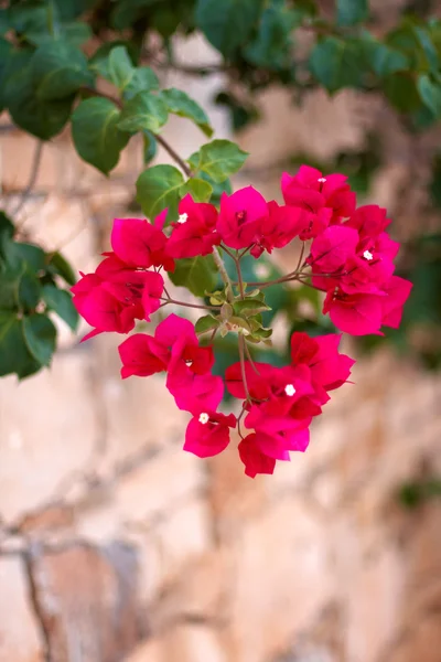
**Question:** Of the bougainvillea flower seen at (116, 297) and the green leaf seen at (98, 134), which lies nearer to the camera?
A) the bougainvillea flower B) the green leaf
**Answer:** A)

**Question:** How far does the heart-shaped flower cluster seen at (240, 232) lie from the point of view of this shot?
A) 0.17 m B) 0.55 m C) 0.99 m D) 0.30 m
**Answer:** B)

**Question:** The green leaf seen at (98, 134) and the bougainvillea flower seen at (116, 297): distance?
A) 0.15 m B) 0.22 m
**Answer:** A)

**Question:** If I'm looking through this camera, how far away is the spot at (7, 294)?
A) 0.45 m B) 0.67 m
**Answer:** B)

